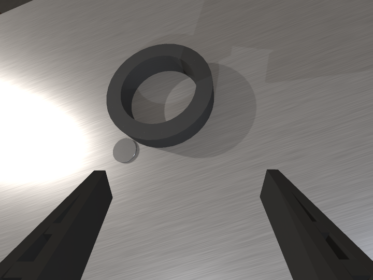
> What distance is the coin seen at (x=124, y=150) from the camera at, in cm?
Roughly 19.5 cm.
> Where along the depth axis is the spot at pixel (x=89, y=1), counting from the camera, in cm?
Roughly 28.9 cm.
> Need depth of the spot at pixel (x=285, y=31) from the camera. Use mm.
Roughly 208 mm.
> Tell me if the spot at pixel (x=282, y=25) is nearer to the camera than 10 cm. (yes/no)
No.
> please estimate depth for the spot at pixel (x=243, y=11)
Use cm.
Roughly 22.8 cm.
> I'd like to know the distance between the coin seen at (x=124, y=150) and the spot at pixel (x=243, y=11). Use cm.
Roughly 21.1 cm.
